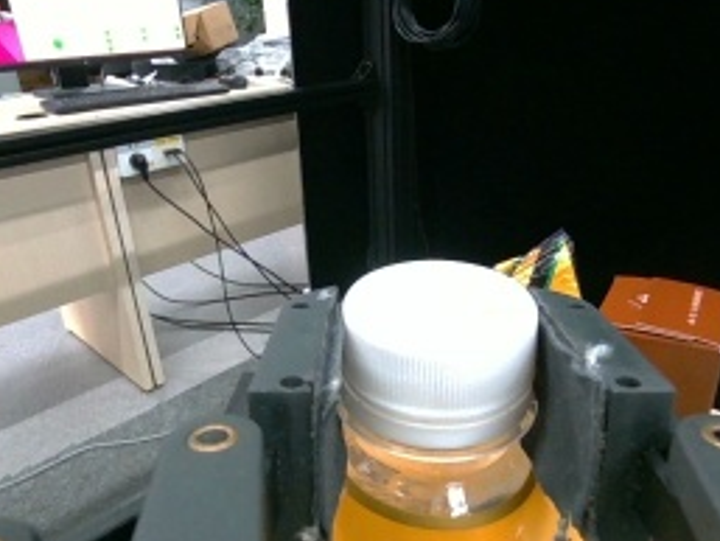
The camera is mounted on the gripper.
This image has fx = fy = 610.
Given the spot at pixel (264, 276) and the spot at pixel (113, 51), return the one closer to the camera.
the spot at pixel (113, 51)
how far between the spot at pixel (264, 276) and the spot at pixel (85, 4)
0.95m
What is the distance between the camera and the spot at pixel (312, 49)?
1.26m
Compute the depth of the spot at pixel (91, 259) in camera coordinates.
1.48m
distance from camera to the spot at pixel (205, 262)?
2.18m
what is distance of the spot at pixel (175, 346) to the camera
1.91m
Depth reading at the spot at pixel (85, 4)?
1.62m
